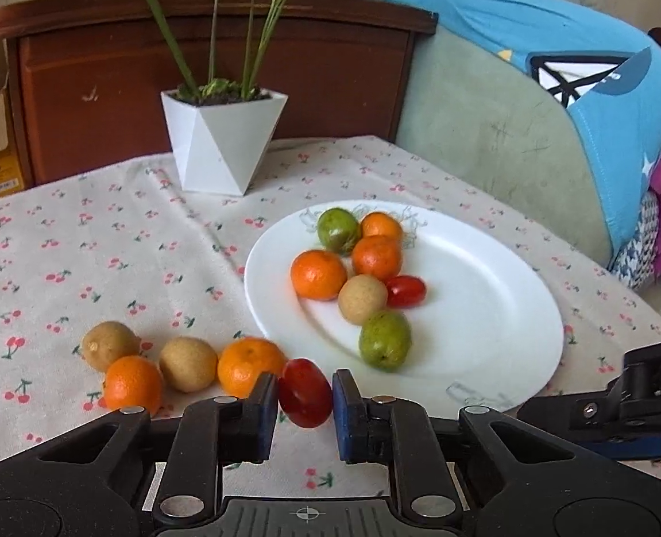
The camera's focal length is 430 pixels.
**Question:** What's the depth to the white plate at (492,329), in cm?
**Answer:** 24.8 centimetres.

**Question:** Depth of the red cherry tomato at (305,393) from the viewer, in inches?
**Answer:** 5.6 inches.

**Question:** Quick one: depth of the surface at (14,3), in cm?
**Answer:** 21.6 centimetres.

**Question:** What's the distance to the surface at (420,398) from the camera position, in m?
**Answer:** 0.192 metres.

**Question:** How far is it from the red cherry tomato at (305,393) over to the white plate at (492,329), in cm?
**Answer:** 15.2 centimetres.

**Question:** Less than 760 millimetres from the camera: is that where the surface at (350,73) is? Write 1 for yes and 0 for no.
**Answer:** 1

